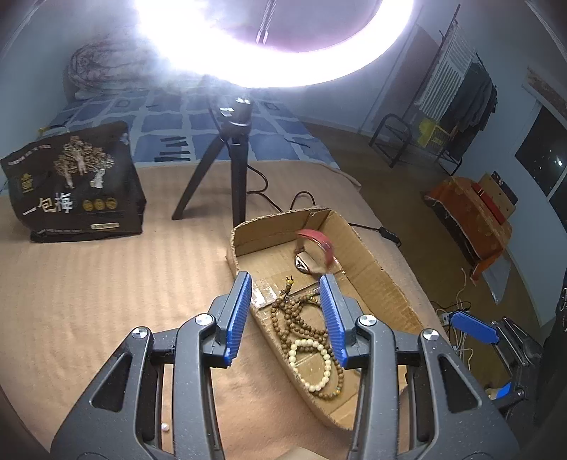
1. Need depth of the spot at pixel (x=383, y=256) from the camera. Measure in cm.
The spot at pixel (x=383, y=256) sits about 39.0 centimeters away.
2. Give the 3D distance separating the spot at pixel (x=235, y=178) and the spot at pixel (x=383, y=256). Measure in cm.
About 31.0 centimeters apart.
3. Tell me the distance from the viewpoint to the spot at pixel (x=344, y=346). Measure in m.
About 0.069 meters.
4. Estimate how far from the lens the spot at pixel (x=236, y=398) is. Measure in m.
The spot at pixel (x=236, y=398) sits about 0.175 meters away.
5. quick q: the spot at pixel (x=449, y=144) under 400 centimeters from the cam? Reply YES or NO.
YES
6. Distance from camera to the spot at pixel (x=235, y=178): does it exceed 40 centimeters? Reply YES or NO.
NO
